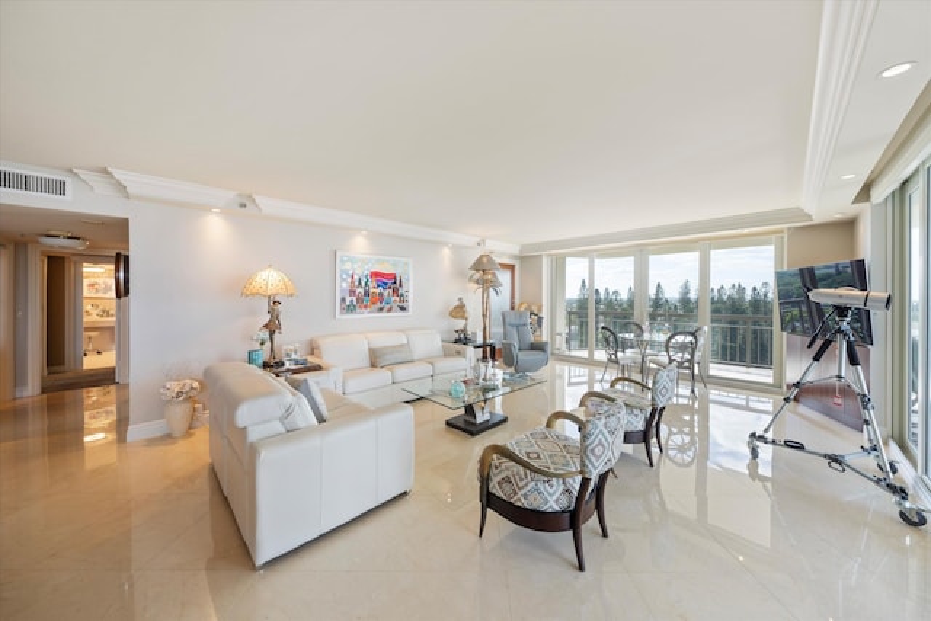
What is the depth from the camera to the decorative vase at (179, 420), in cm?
331.2
